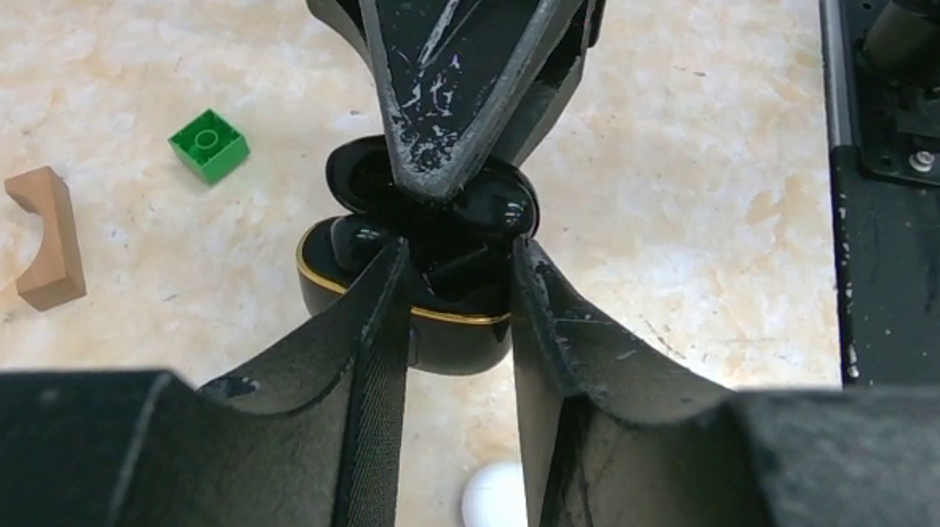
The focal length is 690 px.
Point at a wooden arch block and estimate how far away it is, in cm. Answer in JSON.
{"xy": [48, 238], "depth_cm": 36.5}
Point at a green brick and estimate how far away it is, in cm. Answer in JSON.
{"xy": [208, 144], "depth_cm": 41.6}
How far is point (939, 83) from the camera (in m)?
0.442
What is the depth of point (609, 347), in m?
0.088
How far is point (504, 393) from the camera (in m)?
0.354
